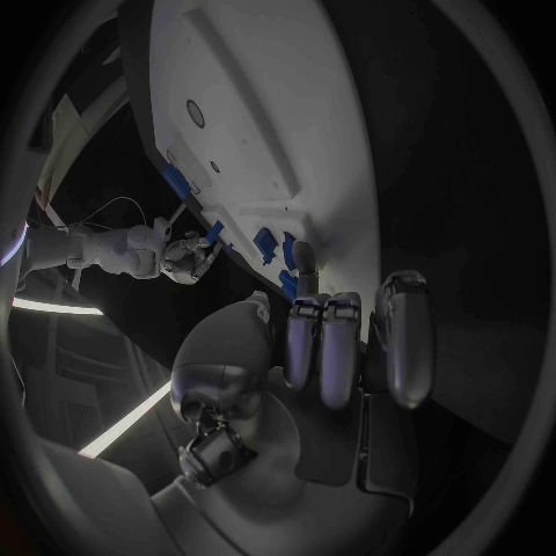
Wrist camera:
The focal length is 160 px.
[request] Point <276, 184>: less than 4 cm from camera?
[reply] no
[request] Work out how far point <334, 138> is from the camera's viewpoint. (in centimeters)
[reply] 6
[request] Depth reading at point <278, 194> in centimeters?
[reply] 11
[request] How distant is point <270, 265> from point <317, 192> in centimeters?
[reply] 22
[request] How much distance separates the camera from point <317, 192> in centimeters?
[reply] 10
[request] I'd like to know which is nearer the camera: point <216, 109> or point <234, 170>.
[reply] point <216, 109>
[request] Point <270, 265>: more than 60 cm from the lens or not?
[reply] no
[request] How far would I have to move to get from point <334, 138> to point <276, 184> in a straight line in centimeters?
[reply] 5
